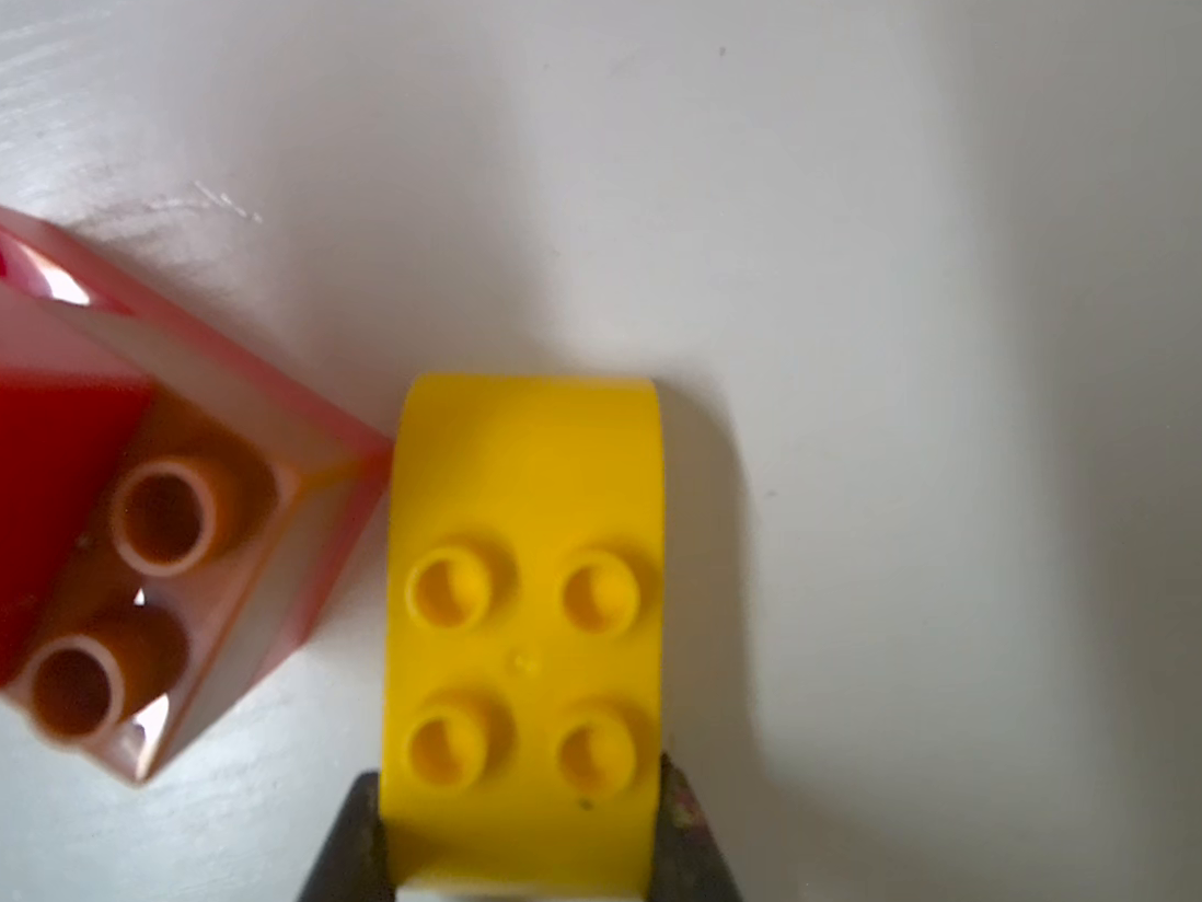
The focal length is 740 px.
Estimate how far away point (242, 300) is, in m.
0.10
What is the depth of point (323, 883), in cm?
7.5
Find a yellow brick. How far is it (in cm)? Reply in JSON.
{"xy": [526, 464], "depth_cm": 8.6}
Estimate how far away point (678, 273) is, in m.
0.10
